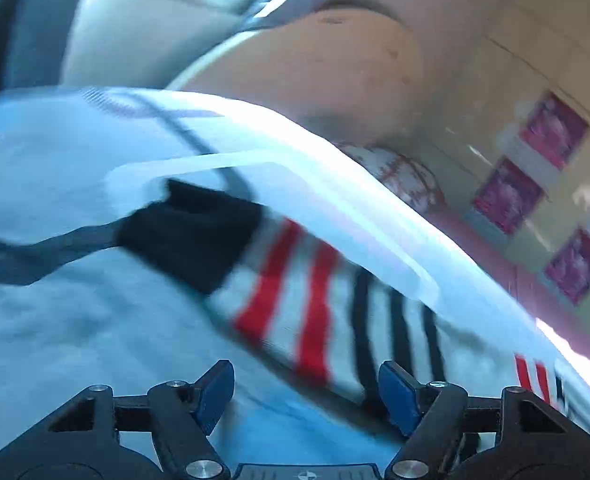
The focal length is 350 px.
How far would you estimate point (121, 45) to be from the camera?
1.960 ft

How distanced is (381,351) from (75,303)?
173mm

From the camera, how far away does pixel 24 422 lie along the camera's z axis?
0.269 feet

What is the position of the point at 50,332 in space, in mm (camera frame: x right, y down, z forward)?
(-99, 33, 114)

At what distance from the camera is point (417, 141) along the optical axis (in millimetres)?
2432

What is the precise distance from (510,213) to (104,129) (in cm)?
256.5

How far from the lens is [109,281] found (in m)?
0.15

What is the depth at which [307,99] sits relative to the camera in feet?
3.66

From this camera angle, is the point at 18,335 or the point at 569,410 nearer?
the point at 18,335

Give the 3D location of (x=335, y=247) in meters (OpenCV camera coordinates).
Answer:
(0.032, 0.006, 0.281)

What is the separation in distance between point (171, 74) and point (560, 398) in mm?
924

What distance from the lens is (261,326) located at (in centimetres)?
17.7

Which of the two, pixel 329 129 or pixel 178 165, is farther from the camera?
pixel 329 129

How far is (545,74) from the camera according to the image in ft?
5.84

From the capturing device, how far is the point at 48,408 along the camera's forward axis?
0.300 ft

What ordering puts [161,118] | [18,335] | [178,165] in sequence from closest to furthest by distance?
[18,335], [178,165], [161,118]

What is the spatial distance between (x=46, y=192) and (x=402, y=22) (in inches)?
60.33

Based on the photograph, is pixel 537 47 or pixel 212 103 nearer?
pixel 212 103

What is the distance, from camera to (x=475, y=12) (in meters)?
1.62

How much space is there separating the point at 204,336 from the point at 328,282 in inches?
4.10

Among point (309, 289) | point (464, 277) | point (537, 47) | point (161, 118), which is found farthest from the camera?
point (537, 47)

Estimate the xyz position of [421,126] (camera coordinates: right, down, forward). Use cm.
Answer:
(84.0, -78.9, 221.8)

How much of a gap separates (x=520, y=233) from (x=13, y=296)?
269.0cm
